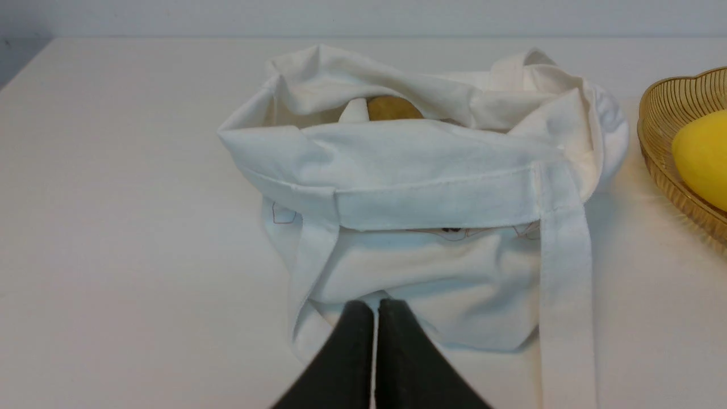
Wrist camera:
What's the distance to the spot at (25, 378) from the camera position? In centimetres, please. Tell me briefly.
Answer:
Depth: 25.6 centimeters.
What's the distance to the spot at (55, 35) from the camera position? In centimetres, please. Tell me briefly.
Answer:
Depth: 55.6 centimeters.
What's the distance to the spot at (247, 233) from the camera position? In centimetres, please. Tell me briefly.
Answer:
Depth: 33.9 centimeters.
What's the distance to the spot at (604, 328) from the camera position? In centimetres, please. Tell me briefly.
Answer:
Depth: 28.5 centimeters.
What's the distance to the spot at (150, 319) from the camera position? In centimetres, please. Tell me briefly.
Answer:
Depth: 28.6 centimeters.
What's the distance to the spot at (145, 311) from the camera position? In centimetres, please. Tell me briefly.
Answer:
Depth: 29.0 centimeters.
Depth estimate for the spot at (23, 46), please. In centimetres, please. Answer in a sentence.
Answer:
That's 54.4 centimeters.
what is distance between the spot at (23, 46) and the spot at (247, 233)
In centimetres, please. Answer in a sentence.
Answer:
I'd say 39.9 centimeters.
